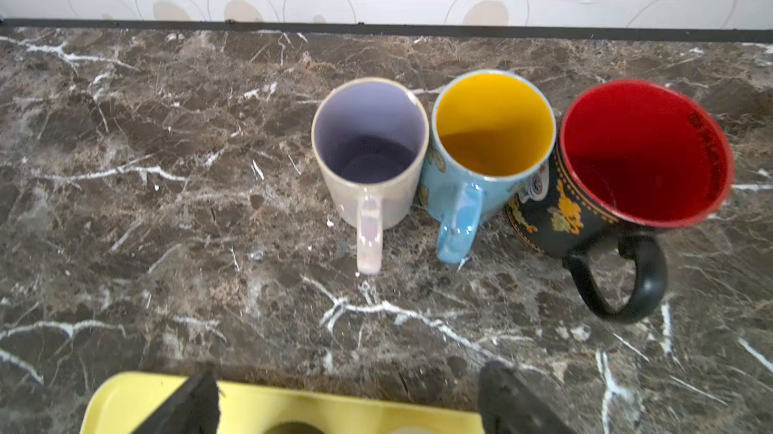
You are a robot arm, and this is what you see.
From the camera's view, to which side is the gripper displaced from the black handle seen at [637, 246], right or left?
left
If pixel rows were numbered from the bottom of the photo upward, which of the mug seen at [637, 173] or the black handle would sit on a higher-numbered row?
the mug
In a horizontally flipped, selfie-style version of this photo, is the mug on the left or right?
left
